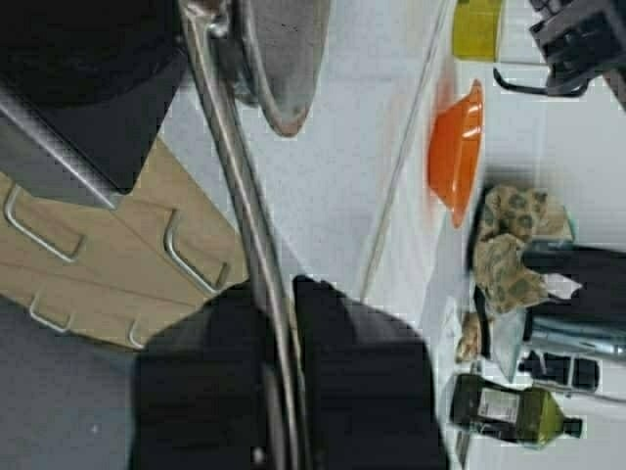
[INFO] range to the point at (495, 44) (centimetres): 87
[INFO] range to the point at (410, 125) (centimetres): 72
[INFO] camera range to the point at (511, 268) (centimetres): 143
[INFO] estimated depth of the point at (125, 172) (centimetres): 26
[INFO] larger camera distance the point at (598, 258) or the point at (416, 116): point at (598, 258)
